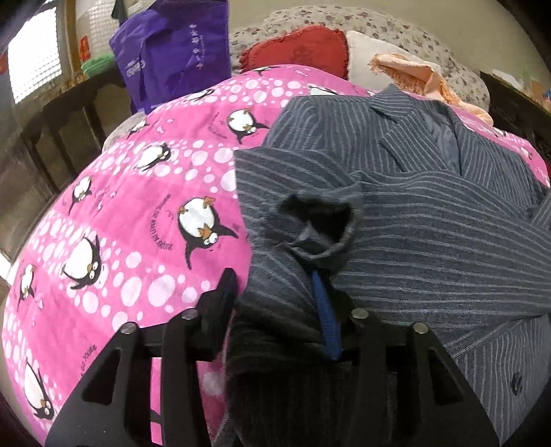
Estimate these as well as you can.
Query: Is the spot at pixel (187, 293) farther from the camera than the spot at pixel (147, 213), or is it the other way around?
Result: the spot at pixel (147, 213)
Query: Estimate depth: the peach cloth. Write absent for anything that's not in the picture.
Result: 41.8 cm
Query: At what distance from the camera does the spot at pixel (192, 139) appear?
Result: 21.5 cm
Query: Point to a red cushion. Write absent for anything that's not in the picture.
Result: (303, 47)
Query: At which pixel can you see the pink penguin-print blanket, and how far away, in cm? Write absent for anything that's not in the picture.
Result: (131, 213), 15.6 cm
